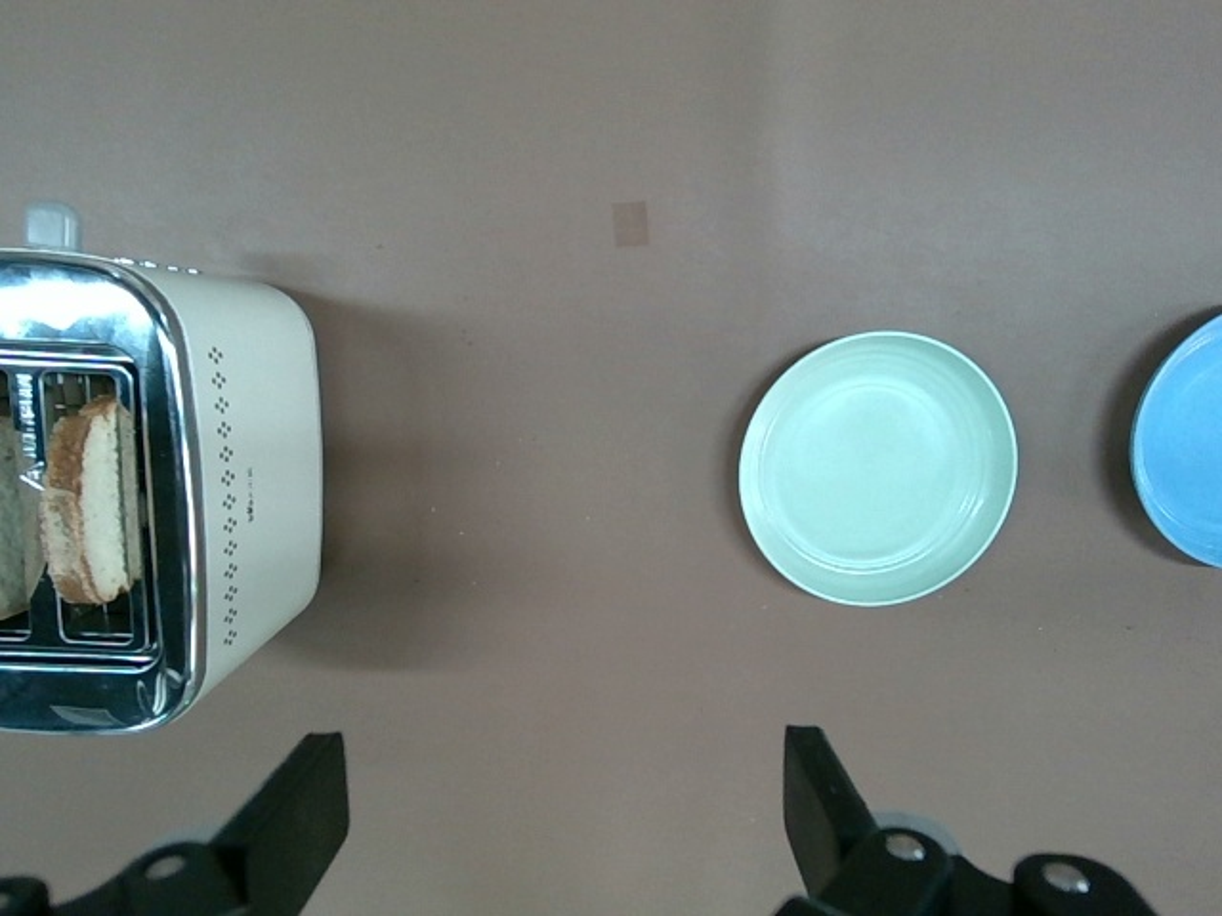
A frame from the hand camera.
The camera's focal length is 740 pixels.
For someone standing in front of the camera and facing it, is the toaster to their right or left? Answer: right
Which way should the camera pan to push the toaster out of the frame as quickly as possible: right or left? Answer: right
